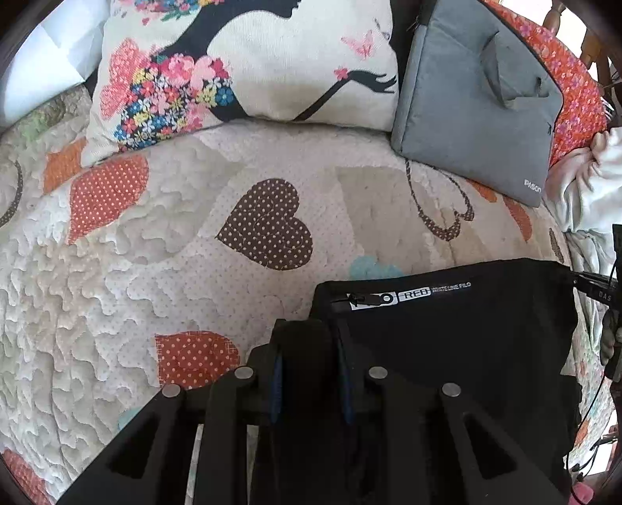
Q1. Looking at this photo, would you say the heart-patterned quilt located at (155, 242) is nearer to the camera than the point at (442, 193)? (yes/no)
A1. yes

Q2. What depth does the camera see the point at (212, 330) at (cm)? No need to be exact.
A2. Looks like 14cm.

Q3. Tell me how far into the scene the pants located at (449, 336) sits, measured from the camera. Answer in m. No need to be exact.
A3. The camera is 0.15m from the pants located at (449, 336).

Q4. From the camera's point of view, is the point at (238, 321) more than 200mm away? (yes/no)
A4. no

